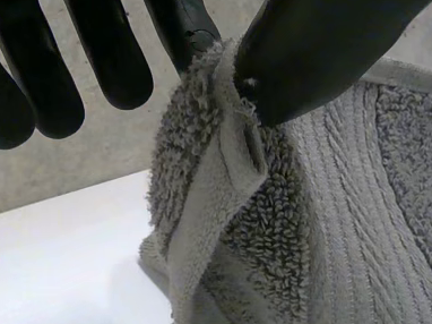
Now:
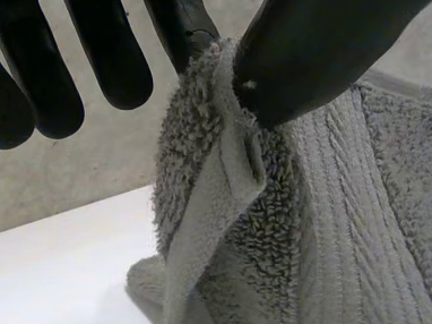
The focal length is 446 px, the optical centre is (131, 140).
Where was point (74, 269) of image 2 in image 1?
[86, 243]
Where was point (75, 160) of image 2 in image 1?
[87, 139]
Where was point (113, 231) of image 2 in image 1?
[125, 209]
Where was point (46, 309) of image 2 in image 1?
[60, 281]
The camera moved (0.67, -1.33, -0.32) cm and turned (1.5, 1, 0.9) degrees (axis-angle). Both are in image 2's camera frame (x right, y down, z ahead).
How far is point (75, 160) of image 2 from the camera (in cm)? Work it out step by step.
Same point in image 1: (87, 139)
Lens distortion: small
Without the rotation = (87, 139) rotated by (-1.5, -1, -0.9) degrees = (79, 151)
Disparity in y = 151 - 160 = -9 px, too small to triangulate
Depth ≈ 66.9 cm
